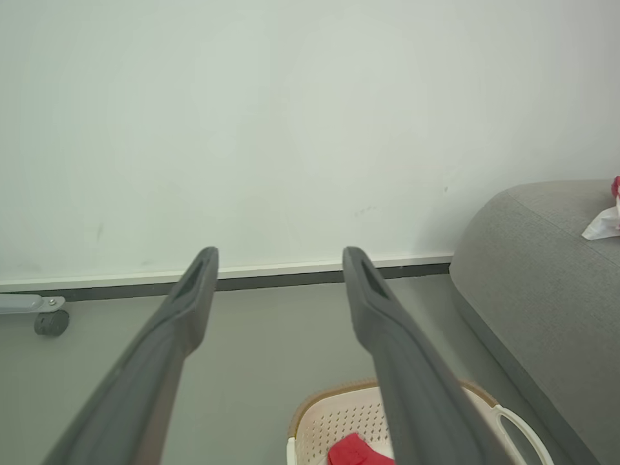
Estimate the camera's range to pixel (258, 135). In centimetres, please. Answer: The depth is 60.0 centimetres.
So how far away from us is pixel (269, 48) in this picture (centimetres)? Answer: Estimated at 53.0 centimetres.
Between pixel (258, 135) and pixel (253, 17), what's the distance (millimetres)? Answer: Close to 189 millimetres.
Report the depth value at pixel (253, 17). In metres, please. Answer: Its depth is about 0.502 metres.
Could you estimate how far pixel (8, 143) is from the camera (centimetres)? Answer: That's 50.1 centimetres.
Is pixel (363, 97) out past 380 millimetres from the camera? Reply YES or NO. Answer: YES
